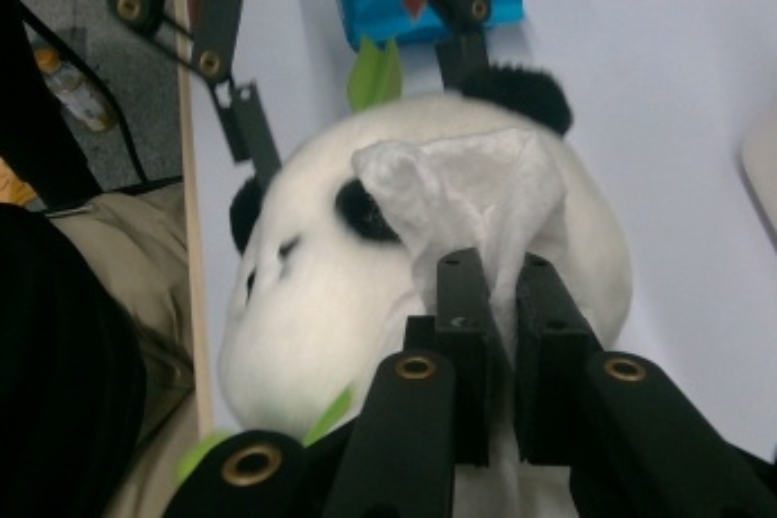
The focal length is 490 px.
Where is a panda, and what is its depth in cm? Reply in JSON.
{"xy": [327, 296], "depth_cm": 12.1}
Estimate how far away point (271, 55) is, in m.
0.332
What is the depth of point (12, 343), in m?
0.276
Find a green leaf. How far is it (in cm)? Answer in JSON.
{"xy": [372, 88], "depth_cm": 18.1}
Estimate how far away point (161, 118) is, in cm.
117.3
